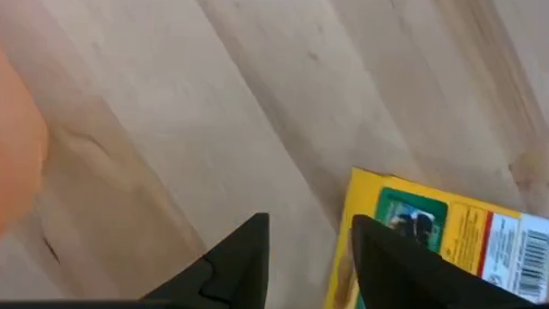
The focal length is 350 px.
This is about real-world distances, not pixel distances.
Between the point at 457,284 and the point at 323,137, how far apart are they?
79 mm

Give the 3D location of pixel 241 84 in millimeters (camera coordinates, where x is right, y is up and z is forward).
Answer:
(-11, 24, 125)

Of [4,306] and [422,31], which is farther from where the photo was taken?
[422,31]

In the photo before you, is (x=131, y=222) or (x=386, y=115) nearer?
(x=131, y=222)

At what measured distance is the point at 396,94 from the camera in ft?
0.476

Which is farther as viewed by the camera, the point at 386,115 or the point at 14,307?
the point at 386,115

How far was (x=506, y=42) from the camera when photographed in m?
0.165

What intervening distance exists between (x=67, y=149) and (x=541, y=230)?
0.614 ft

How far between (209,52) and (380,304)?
0.093 meters

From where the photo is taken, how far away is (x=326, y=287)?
0.439ft

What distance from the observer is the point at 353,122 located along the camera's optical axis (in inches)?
5.46

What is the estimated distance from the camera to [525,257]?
14.6 centimetres

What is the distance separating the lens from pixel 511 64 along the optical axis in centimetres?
16.6

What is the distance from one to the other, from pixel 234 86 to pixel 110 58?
4.0cm

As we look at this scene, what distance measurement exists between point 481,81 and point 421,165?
51 millimetres

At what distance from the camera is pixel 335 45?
0.137m

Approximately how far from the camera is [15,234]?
0.339 ft

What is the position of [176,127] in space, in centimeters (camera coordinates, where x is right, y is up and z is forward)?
(-3.3, 0.9, 11.8)

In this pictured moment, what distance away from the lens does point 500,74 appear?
0.536 feet

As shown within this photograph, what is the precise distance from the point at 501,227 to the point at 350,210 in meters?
0.067

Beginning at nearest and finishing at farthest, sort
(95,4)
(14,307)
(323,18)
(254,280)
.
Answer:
(14,307) < (254,280) < (95,4) < (323,18)

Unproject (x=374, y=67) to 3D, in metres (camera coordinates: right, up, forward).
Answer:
(0.040, 0.035, 0.142)

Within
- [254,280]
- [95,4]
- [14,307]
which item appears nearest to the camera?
[14,307]
